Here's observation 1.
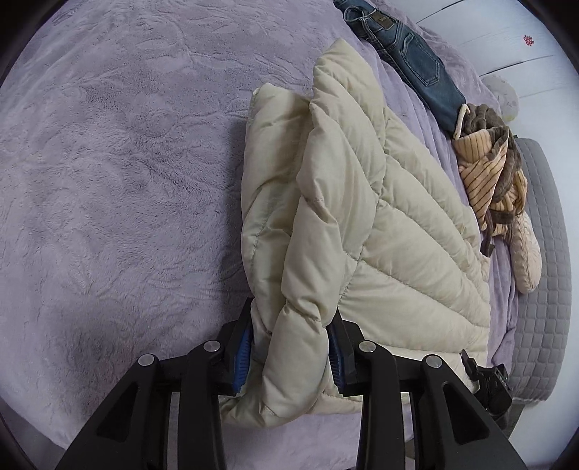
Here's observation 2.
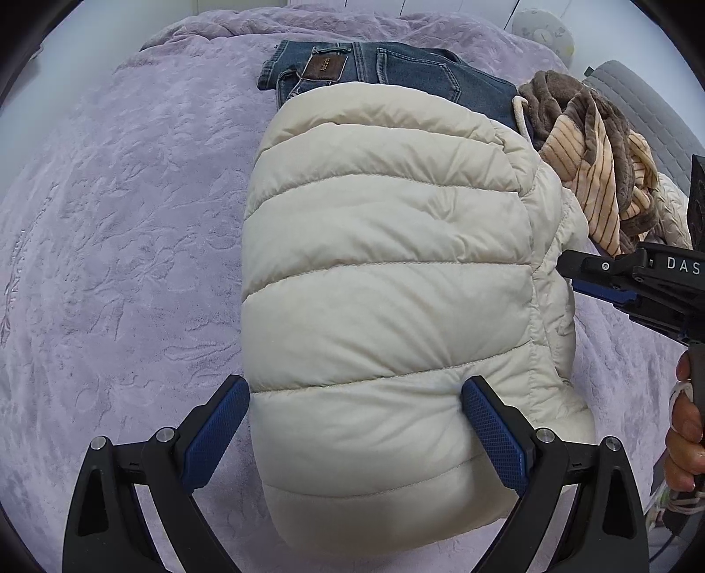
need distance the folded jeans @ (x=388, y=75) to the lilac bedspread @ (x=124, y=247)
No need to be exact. 39 cm.
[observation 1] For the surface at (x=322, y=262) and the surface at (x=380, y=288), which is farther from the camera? The surface at (x=380, y=288).
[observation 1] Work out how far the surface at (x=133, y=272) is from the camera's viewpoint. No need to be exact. 10 cm.
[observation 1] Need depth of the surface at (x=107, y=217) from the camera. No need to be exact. 9 cm.
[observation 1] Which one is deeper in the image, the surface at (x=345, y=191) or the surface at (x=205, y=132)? The surface at (x=205, y=132).
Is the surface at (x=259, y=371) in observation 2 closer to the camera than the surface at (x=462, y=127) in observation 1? Yes.
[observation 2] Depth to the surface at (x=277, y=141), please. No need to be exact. 13 cm.
